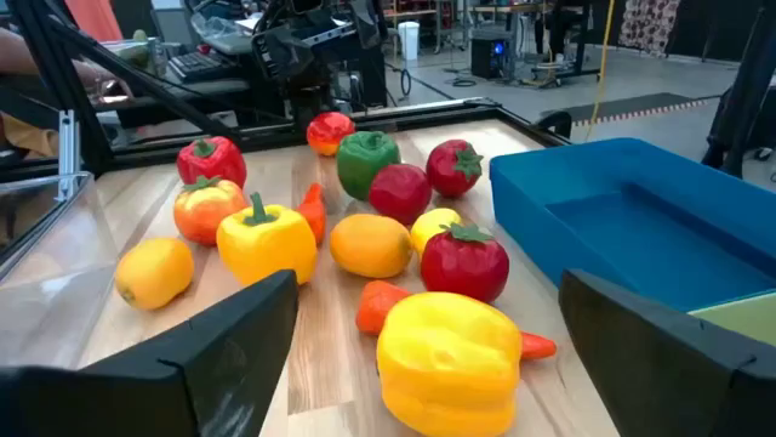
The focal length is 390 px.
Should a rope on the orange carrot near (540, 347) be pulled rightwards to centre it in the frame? No.
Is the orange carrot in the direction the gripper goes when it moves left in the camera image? No.
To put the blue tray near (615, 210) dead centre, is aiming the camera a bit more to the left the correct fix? No.
